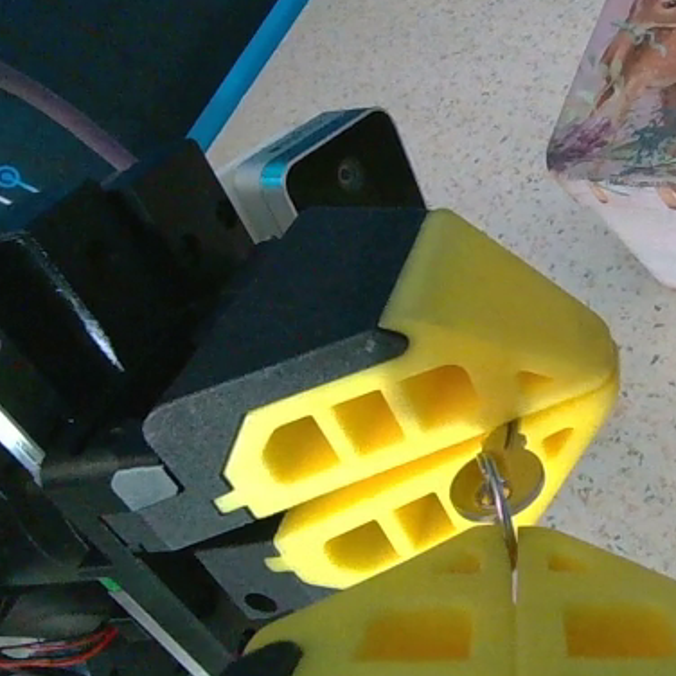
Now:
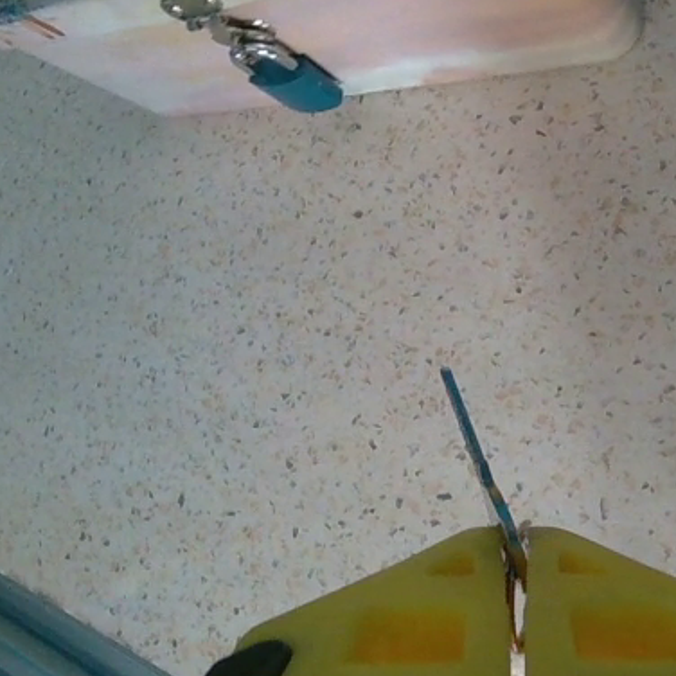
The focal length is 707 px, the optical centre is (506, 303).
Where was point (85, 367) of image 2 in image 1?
hidden
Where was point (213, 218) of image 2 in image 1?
out of view
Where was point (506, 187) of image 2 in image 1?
out of view
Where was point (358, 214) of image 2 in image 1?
out of view
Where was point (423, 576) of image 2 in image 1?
on the gripper
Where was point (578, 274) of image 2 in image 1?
out of view
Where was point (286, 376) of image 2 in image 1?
out of view
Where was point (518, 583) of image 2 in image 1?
on the gripper
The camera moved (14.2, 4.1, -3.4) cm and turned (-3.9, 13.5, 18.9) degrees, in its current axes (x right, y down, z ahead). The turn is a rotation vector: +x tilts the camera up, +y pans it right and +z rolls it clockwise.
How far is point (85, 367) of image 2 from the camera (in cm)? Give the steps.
Match in image 1: hidden, so can't triangulate
Estimated depth ~ 32.8 cm
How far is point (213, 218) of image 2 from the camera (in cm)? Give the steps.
Match in image 1: out of view, so can't triangulate
Estimated depth ~ 30.7 cm
